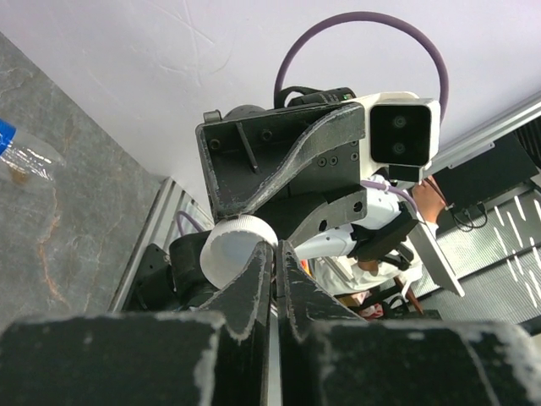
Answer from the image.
For my depth test, please say which of pixel (x=462, y=260) and pixel (x=269, y=37) is the farther object. Answer: pixel (x=462, y=260)
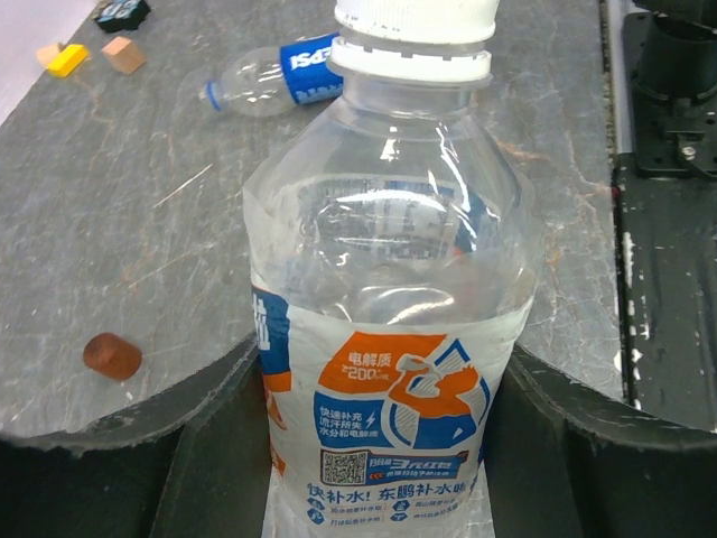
For my depth test, please say which of pixel (x=283, y=416) and pixel (x=589, y=251) is the farther object. Answer: pixel (x=589, y=251)
